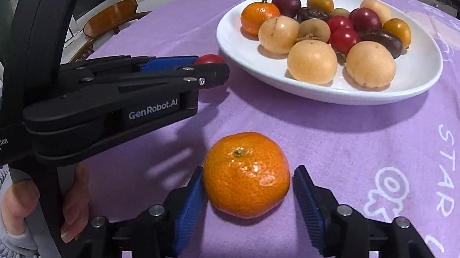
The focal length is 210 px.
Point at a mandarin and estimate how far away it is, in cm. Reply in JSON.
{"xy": [246, 177], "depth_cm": 9.6}
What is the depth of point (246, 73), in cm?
20.3
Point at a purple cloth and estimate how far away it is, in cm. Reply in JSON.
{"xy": [408, 159], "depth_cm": 11.8}
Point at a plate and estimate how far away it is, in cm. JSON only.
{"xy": [419, 68], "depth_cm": 15.2}
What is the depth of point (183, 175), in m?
0.140
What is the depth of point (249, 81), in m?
0.194
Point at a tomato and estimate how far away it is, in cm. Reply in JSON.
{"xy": [319, 0], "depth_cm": 22.9}
